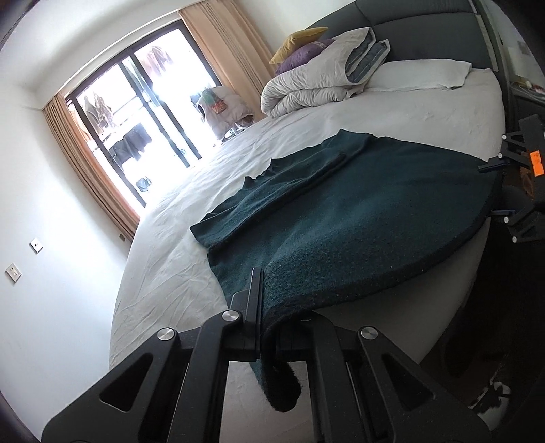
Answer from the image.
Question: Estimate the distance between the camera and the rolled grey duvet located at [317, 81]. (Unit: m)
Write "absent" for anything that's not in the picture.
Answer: roughly 1.052 meters

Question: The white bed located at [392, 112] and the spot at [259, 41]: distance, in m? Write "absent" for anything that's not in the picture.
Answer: roughly 2.590 meters

